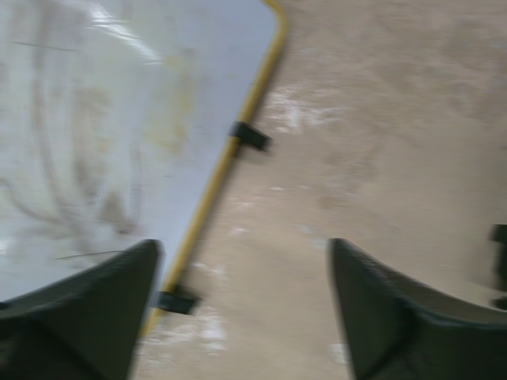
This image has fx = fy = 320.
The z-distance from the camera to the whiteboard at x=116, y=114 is 0.229 metres.
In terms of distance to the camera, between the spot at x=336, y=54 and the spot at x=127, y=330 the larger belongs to the spot at x=336, y=54.
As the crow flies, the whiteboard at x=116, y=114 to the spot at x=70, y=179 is 0.055 metres.
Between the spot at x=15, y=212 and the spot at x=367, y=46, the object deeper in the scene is the spot at x=367, y=46.
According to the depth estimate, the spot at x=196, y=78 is 0.247 metres from the camera.
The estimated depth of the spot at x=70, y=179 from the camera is 0.222 metres.
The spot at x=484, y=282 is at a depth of 0.258 metres.
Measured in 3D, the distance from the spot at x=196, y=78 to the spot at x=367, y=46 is 0.156 metres.
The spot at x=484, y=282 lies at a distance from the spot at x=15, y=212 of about 0.353 metres.
